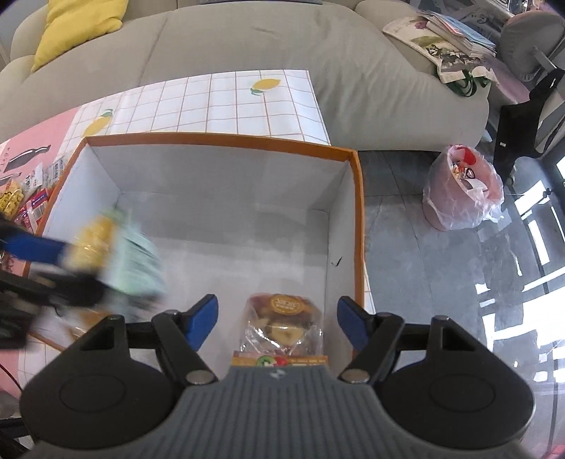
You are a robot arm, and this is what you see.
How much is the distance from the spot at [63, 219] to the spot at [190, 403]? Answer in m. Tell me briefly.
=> Measured in 3D, the distance from the spot at [63, 219] to the spot at [190, 403] is 0.274 meters.
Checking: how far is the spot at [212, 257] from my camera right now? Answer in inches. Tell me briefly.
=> The spot at [212, 257] has a depth from the camera of 11.7 inches.
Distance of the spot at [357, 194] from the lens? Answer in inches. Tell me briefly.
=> The camera is separated from the spot at [357, 194] by 8.3 inches.
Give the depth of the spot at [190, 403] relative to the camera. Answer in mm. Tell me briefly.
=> The distance between the lens and the spot at [190, 403] is 45 millimeters.
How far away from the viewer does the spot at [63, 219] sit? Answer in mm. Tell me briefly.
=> The camera sees the spot at [63, 219] at a depth of 212 millimeters.
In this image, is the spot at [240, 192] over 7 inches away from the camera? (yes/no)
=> yes
